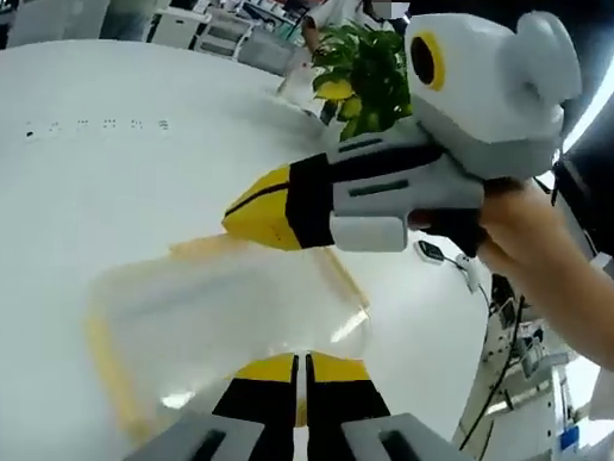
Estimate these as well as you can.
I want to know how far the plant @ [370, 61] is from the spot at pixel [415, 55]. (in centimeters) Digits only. 36
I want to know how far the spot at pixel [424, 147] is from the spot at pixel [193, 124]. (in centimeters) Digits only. 36
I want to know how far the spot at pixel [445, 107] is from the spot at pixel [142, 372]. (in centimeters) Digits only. 23
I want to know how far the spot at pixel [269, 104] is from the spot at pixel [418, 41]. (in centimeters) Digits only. 60
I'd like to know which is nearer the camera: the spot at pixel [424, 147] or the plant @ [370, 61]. spot at pixel [424, 147]
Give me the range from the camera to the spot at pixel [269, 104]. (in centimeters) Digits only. 60
